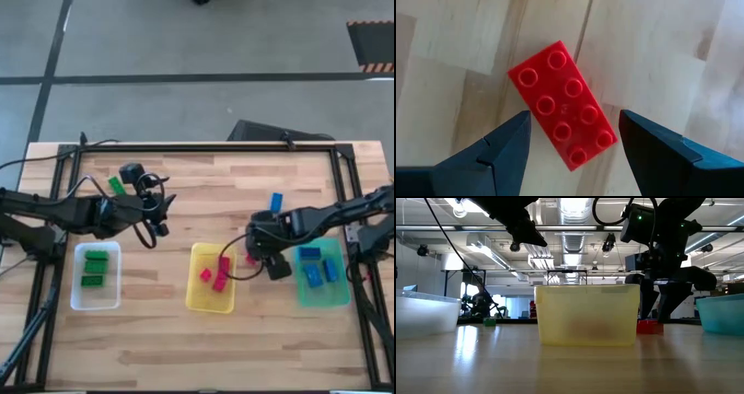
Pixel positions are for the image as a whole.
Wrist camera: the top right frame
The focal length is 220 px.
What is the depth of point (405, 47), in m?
0.114
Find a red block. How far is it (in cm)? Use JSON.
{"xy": [564, 105], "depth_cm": 11.0}
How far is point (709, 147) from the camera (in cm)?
15.3
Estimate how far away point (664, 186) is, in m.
0.074
